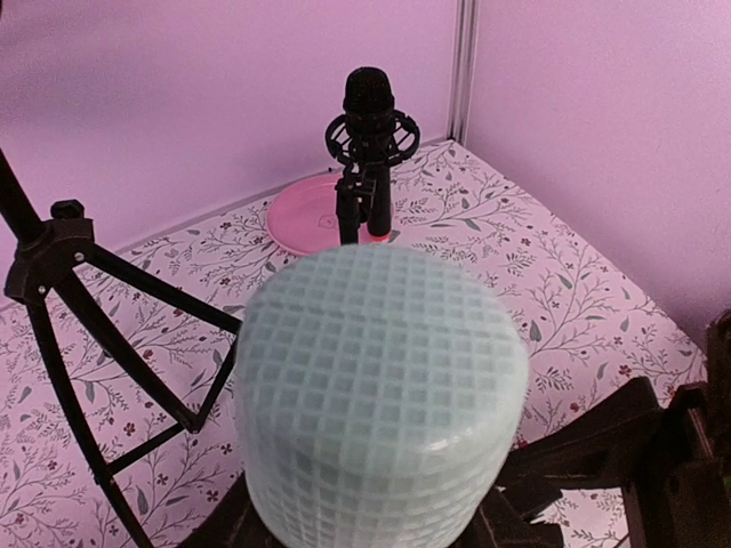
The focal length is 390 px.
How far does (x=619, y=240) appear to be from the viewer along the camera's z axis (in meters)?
0.555

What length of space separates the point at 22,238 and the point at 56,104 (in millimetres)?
404

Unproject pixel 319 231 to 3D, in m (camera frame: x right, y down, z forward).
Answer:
(-0.065, -0.057, 0.588)

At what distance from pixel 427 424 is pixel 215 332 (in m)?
0.474

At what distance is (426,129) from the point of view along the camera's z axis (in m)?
0.789

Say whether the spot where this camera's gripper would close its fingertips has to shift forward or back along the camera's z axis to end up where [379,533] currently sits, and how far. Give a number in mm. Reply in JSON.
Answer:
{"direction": "back", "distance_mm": 45}

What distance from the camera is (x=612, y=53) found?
0.428 meters

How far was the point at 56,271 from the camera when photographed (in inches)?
6.97

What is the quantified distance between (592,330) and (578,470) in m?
0.374

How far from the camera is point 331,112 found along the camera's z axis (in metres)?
0.655

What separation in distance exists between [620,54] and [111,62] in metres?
0.724

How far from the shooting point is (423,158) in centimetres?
73.8

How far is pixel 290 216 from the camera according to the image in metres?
0.608

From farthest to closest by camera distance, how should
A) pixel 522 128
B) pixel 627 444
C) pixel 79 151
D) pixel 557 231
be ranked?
1. pixel 522 128
2. pixel 557 231
3. pixel 79 151
4. pixel 627 444

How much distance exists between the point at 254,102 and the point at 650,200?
0.642 m

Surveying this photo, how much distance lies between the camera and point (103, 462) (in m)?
0.208

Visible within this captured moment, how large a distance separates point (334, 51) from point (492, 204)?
37.3 centimetres

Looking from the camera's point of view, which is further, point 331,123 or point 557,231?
point 557,231

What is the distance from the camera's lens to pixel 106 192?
528mm

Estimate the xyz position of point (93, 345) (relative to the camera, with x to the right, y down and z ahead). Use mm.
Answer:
(-380, 108, 454)

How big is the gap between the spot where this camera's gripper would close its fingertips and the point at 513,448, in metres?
0.333

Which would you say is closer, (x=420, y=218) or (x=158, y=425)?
(x=158, y=425)

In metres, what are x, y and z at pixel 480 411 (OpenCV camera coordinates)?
(0.016, 0.019, 0.047)

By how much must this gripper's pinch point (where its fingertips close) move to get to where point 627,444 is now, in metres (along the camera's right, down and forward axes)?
(0.107, 0.019, 0.027)

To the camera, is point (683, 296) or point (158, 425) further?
point (683, 296)

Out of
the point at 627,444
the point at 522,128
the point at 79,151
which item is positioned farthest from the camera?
the point at 522,128

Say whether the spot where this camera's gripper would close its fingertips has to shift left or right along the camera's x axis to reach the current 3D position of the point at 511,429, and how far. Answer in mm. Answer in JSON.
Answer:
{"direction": "right", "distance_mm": 21}
